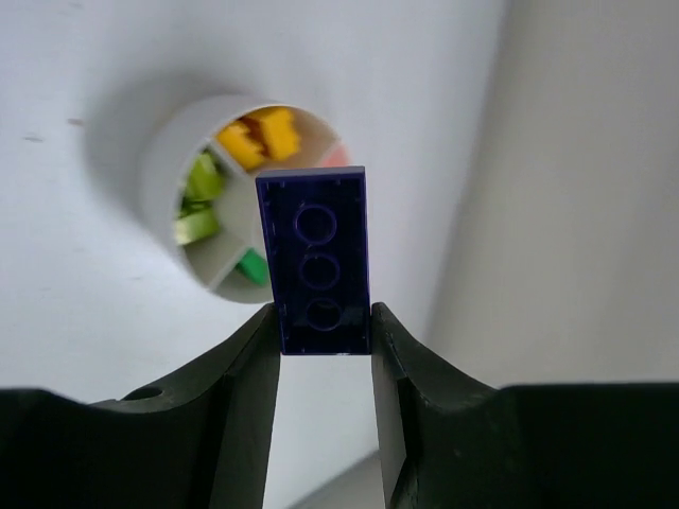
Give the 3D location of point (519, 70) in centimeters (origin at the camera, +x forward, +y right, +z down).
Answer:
(55.6, 23.7, -25.0)

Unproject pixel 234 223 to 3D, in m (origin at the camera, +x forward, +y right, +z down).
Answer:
(0.287, -0.073, -0.023)

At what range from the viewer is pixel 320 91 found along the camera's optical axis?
0.396 meters

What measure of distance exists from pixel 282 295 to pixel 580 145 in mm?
516

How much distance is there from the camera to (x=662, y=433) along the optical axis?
31 mm

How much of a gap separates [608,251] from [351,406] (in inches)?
16.56

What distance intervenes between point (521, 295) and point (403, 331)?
55.6 centimetres

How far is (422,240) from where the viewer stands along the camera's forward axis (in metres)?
0.605

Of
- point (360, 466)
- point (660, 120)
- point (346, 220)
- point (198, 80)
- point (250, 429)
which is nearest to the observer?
point (250, 429)

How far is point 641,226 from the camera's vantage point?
48.0 cm

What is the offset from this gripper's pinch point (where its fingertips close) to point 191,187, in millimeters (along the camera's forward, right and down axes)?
(130, -95, -66)

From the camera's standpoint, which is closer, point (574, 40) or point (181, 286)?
point (181, 286)

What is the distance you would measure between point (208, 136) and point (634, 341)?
1.758 ft

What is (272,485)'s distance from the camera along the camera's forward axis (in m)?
0.597

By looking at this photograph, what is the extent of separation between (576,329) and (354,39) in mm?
456

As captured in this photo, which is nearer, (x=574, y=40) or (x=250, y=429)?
(x=250, y=429)

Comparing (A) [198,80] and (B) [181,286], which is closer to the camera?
(A) [198,80]

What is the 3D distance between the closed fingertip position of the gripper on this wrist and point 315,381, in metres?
0.443

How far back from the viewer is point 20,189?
0.273 meters

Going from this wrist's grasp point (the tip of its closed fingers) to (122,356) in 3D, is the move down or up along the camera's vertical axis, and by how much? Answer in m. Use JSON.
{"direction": "down", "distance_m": 0.068}

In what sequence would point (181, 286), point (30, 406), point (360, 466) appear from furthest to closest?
point (360, 466) > point (181, 286) > point (30, 406)

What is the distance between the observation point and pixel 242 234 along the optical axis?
0.938 ft

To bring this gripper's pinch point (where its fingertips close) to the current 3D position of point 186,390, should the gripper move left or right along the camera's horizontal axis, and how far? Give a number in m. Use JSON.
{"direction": "left", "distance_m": 0.023}

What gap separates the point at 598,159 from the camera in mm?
503

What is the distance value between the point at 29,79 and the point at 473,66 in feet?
1.548

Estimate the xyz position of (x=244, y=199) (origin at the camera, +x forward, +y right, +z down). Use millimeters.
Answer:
(274, -63, -38)

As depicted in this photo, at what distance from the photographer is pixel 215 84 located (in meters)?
0.330
